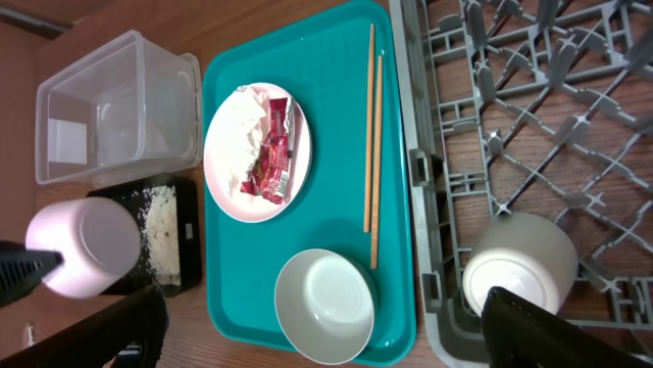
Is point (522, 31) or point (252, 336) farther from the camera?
point (252, 336)

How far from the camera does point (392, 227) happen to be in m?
0.360

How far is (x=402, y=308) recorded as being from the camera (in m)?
0.349

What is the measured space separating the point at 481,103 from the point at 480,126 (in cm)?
2.1

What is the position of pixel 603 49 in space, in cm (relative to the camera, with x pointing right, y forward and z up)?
(22.6, 26.5, 10.8)

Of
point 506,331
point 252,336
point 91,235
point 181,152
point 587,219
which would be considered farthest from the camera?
point 181,152

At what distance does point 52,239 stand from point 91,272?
51mm

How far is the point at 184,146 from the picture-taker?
50.2 centimetres

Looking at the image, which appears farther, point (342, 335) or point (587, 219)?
point (342, 335)

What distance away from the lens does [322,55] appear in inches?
16.39

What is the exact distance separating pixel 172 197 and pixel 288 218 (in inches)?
9.27

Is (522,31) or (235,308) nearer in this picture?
(522,31)

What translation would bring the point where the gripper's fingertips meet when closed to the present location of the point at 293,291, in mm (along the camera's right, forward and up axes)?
(-35, 294, -93)

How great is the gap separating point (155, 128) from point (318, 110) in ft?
0.748

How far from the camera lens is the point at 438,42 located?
335 millimetres

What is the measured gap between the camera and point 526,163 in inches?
11.85

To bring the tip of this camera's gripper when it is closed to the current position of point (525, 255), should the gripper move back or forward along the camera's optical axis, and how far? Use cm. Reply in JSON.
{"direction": "forward", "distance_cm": 10.7}

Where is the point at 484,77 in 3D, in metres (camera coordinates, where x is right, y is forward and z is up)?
(0.123, 0.252, 0.081)

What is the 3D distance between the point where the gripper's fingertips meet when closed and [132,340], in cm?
4.9

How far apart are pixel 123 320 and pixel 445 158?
12.06 inches

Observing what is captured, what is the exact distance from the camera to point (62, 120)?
0.617m

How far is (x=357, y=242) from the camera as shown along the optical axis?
380mm

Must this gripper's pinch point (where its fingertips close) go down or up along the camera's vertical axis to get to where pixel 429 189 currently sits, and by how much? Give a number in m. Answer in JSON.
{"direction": "up", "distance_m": 0.029}

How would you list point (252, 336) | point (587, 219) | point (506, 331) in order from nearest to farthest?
point (506, 331) → point (587, 219) → point (252, 336)

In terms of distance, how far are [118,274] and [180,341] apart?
0.684ft

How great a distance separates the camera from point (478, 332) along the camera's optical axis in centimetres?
26.9

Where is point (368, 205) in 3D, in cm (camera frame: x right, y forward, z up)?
(5.1, 37.1, -2.6)
